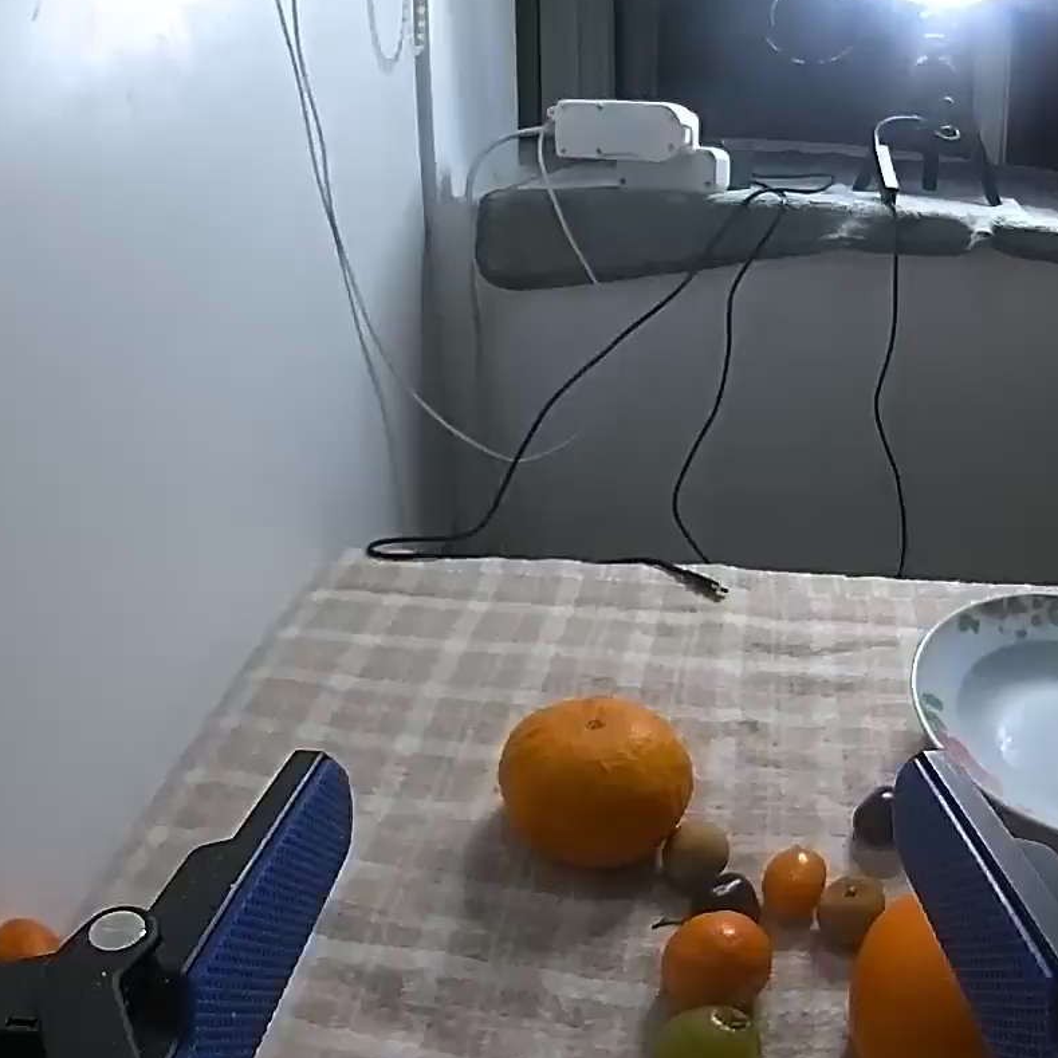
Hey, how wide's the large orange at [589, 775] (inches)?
3
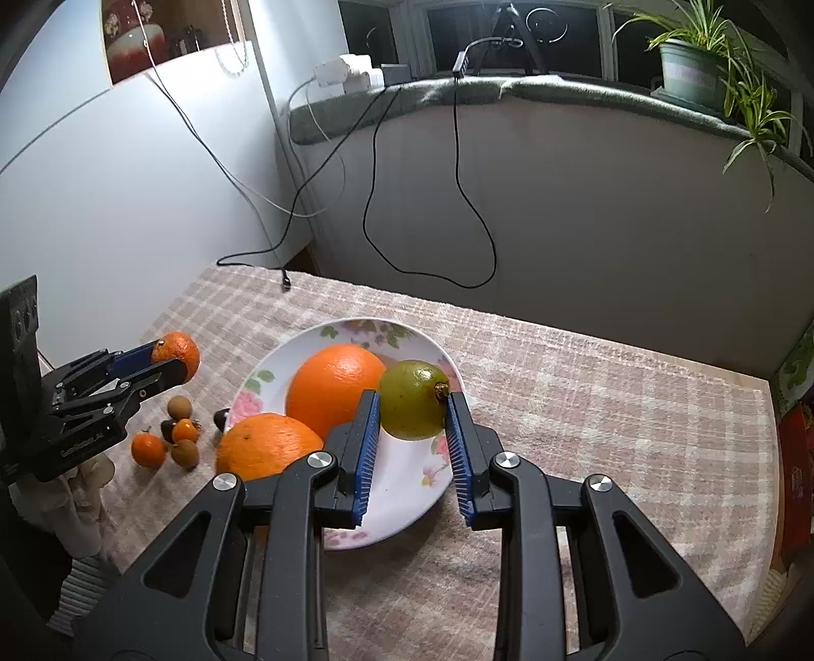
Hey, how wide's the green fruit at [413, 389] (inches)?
1
